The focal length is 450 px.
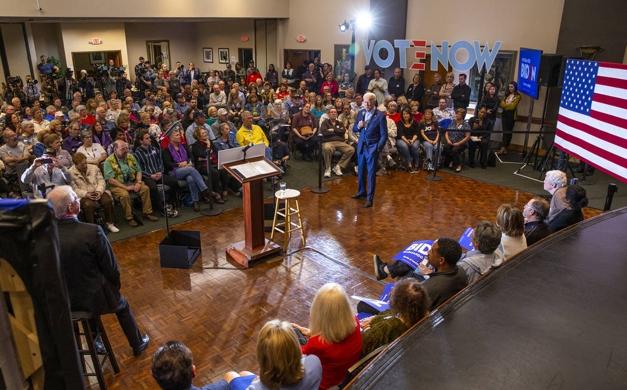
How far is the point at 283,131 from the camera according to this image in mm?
8828

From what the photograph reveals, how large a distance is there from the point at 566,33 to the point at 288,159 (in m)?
5.86

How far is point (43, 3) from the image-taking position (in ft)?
31.4

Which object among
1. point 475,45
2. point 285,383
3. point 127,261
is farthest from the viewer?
point 475,45

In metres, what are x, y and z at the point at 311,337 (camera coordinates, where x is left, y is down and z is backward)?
(0.01, 0.75, -2.35)

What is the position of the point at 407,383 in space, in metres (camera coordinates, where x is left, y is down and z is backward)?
(-0.35, 0.70, -1.67)

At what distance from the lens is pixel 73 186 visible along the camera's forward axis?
5.27 m

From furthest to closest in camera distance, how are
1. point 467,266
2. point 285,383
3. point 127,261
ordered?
1. point 127,261
2. point 467,266
3. point 285,383

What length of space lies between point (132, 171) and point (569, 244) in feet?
16.3

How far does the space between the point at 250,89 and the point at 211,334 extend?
7.63 meters

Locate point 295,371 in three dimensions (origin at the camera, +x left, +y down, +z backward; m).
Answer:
(0.08, 0.80, -2.02)

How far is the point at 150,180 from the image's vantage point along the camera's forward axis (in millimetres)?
5988

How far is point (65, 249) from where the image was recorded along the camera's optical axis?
270cm

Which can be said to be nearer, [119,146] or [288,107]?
[119,146]

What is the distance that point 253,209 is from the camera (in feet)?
15.4

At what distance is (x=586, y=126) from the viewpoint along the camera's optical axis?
5.41 metres

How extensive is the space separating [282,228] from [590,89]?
4110 millimetres

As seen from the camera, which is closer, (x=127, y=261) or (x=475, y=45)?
(x=127, y=261)

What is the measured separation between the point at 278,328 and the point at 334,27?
1276 cm

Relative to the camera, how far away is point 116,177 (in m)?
5.67

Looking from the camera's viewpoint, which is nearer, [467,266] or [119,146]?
[467,266]

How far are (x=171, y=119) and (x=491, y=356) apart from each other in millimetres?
6388

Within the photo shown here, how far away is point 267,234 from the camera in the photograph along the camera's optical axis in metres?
5.54
